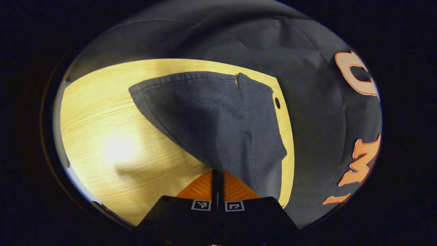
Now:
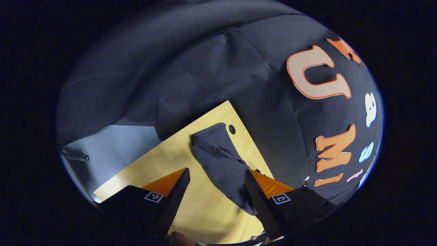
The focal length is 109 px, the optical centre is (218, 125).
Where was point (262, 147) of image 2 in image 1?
[298, 141]
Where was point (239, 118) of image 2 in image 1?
[284, 99]
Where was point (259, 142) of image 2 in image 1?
[298, 134]
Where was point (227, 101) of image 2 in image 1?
[275, 78]
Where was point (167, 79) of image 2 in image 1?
[218, 42]
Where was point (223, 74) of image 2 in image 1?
[276, 52]
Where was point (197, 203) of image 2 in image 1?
hidden
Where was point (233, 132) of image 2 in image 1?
[278, 107]
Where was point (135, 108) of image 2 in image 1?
hidden
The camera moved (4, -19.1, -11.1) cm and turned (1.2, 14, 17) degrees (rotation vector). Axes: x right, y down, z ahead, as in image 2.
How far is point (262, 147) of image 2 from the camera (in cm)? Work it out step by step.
Match in image 1: (298, 141)
Lens distortion: too large to triangulate
Estimated depth: about 76.2 cm
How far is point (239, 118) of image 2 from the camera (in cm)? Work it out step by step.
Match in image 1: (284, 99)
Lens distortion: too large to triangulate
Estimated depth: about 77.4 cm
